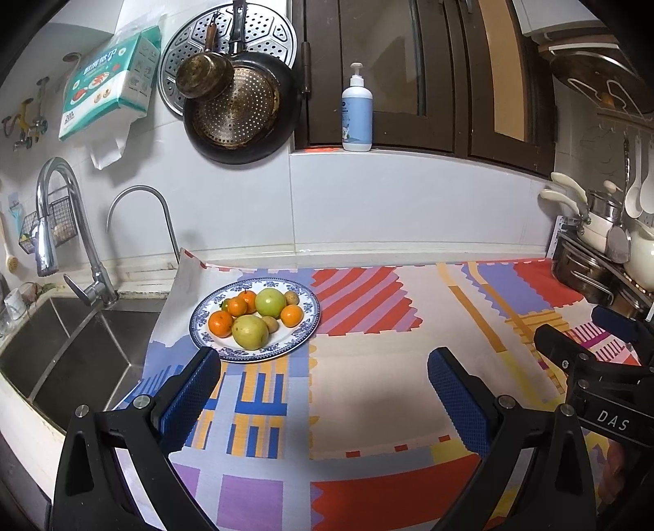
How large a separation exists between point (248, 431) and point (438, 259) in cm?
49.9

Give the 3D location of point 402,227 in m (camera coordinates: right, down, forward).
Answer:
(0.165, -0.106, 0.507)

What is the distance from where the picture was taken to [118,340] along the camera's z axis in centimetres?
37.2

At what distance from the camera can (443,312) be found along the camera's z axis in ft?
1.321

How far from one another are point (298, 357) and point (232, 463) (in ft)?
0.559

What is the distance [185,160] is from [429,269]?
0.569 metres

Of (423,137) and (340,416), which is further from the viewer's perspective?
(423,137)

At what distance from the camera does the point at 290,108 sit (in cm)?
35.8

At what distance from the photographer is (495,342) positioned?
0.324 meters

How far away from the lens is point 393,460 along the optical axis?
0.196 m

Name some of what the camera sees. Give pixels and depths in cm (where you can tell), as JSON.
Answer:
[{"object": "steel sink", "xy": [70, 351]}, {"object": "soap bottle", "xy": [357, 110], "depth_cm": 39.0}, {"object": "blue-and-white plate", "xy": [305, 327], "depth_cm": 36.7}]

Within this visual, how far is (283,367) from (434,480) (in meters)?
0.233

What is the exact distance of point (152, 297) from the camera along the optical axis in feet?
1.599

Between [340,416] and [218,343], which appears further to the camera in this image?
[218,343]

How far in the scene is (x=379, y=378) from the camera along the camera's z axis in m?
0.294

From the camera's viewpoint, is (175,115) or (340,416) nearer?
(340,416)

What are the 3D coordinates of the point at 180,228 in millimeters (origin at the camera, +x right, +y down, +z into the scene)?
(-323, -110, 490)

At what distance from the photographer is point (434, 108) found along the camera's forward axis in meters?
0.430
